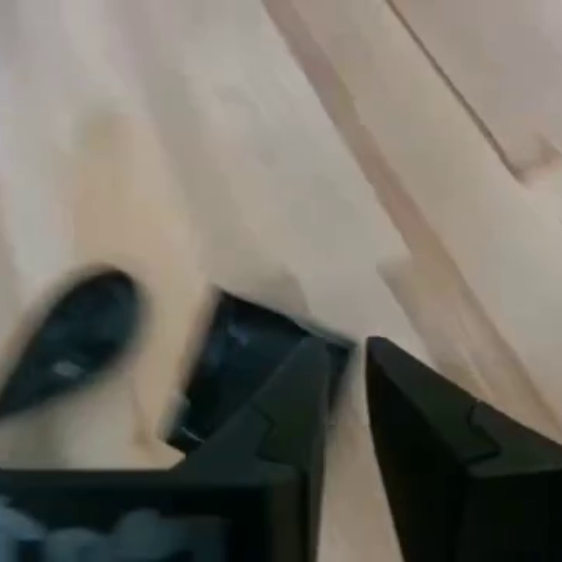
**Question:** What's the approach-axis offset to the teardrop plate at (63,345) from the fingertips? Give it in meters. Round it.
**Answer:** 0.11 m

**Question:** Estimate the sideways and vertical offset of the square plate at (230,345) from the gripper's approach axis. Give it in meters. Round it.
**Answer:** 0.04 m to the left, 0.04 m down

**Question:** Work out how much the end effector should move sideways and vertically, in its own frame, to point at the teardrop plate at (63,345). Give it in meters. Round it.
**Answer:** 0.12 m to the left, 0.05 m down

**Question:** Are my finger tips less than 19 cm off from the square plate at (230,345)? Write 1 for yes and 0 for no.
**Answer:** 1

